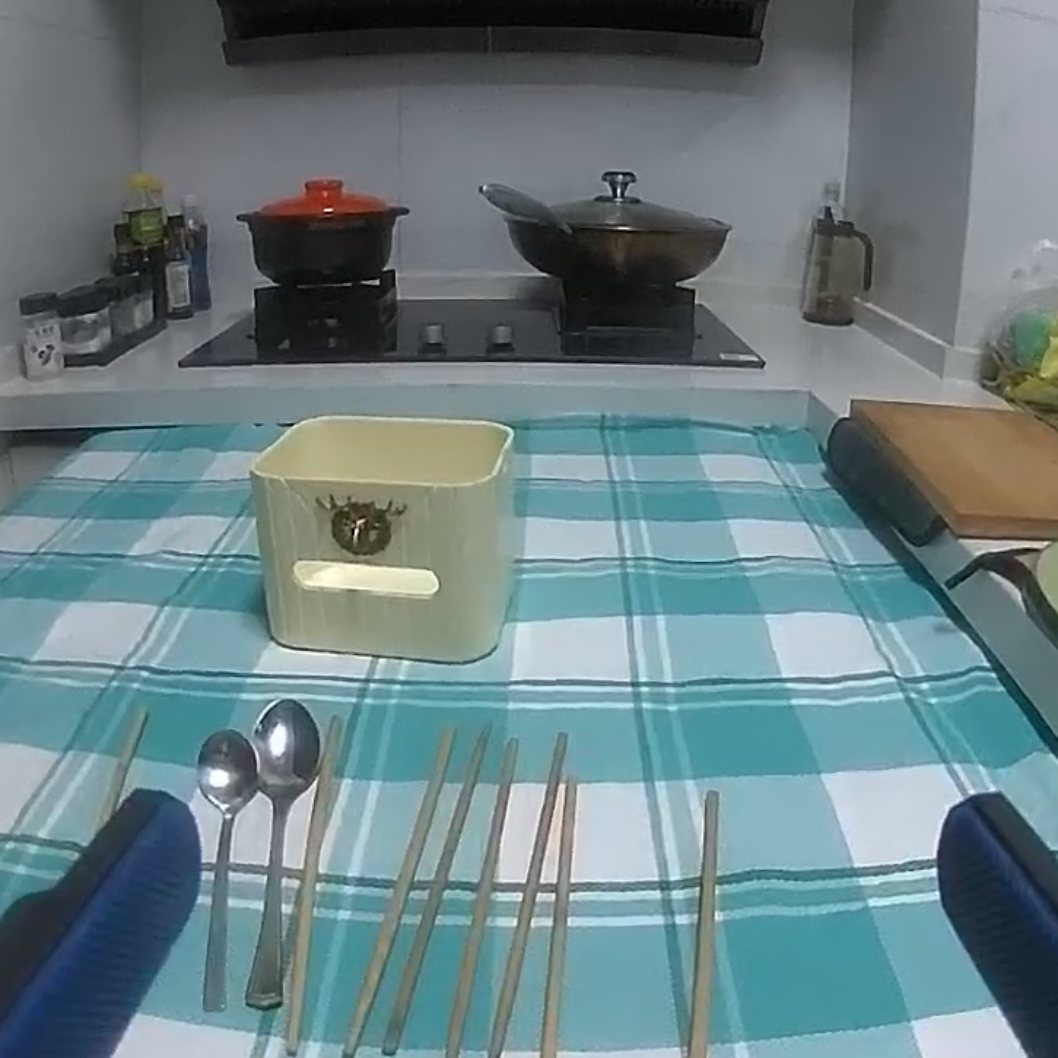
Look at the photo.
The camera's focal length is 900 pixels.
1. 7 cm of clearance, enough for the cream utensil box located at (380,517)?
no
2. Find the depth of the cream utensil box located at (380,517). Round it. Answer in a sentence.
Measured from the camera, the cream utensil box located at (380,517) is 53 cm away.
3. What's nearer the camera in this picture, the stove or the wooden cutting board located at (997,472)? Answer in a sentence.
In this photo, of the stove and the wooden cutting board located at (997,472), the one closer to the camera is the wooden cutting board.
